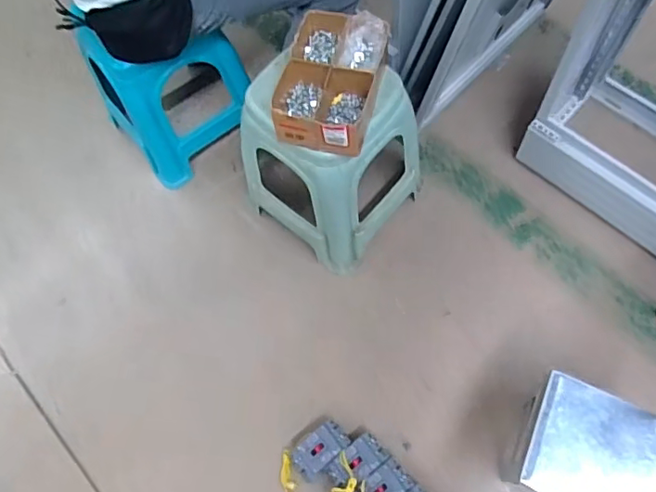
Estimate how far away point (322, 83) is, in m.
1.115
